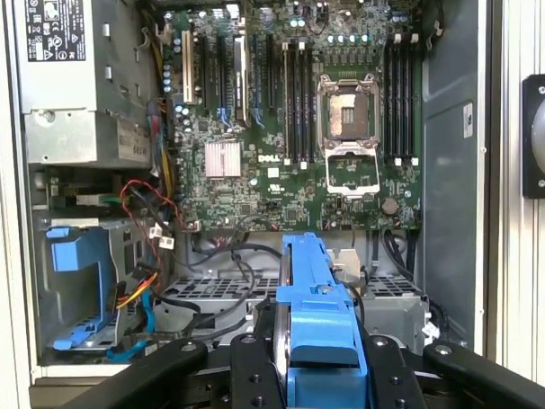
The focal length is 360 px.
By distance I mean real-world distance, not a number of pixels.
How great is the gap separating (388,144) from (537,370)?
37.2 cm

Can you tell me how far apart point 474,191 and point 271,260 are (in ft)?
0.836

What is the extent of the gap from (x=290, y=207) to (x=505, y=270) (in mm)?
308

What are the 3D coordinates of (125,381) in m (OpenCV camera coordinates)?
(-0.037, 0.045, 0.090)

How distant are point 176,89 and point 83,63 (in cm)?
15.2

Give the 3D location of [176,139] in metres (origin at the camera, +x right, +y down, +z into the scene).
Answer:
(-0.119, -0.080, 0.445)

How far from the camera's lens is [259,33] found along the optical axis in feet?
1.463

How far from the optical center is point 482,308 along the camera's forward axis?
0.307 meters

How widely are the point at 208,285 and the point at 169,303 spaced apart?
0.073 metres

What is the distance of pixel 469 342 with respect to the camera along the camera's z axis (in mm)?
322

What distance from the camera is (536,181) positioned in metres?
0.464

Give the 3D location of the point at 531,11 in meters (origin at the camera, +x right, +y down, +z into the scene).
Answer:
(0.334, -0.250, 0.455)

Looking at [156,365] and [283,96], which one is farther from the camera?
[283,96]

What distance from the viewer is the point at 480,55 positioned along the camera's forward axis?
311 millimetres

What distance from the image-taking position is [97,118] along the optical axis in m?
0.315

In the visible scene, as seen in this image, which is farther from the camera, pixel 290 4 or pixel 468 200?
pixel 290 4

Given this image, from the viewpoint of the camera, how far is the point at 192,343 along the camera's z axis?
0.108 metres

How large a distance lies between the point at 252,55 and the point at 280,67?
3.8 centimetres

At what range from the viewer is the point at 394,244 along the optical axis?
46.6 cm

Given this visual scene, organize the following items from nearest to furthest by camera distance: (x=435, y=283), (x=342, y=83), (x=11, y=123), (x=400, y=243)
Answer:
(x=11, y=123) → (x=435, y=283) → (x=342, y=83) → (x=400, y=243)

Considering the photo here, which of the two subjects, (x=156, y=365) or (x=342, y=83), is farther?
(x=342, y=83)

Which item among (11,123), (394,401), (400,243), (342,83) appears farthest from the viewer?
(400,243)

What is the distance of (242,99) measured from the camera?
379 mm
